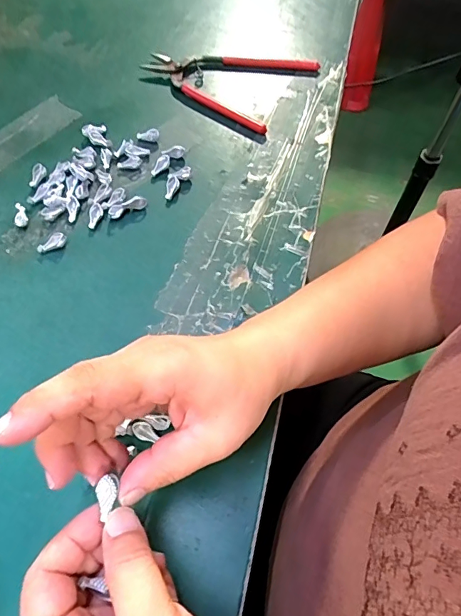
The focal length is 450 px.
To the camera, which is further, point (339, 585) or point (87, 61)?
point (87, 61)

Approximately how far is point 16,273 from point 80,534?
21.2cm

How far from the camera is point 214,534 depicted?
25.3cm

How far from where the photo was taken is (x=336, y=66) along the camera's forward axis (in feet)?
1.482

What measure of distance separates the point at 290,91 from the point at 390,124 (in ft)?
3.817

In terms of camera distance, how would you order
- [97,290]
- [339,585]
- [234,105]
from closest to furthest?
[339,585], [97,290], [234,105]

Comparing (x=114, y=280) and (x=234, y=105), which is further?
(x=234, y=105)

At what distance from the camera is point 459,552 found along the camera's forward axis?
17.3cm

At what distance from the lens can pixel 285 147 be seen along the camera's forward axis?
0.399m

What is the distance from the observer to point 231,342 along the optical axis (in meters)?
0.228

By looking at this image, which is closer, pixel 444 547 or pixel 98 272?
pixel 444 547

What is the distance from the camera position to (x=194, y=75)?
43.9cm

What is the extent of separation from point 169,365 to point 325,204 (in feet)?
3.953

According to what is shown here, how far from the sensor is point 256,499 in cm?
26.2

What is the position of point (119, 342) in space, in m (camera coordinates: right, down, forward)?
(-0.078, 0.024, 0.312)

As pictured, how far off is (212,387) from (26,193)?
27.1 centimetres

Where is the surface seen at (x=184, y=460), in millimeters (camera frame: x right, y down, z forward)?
(-22, 73, 211)

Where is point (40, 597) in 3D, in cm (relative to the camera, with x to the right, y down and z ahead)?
(-7.8, 11.8, 18.0)

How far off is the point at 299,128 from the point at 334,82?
0.077 metres

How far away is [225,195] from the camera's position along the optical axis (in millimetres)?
374

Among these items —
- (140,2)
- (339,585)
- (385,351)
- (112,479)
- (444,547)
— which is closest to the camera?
(444,547)

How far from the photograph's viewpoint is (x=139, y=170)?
388 millimetres

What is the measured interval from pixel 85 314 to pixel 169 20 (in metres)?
0.366
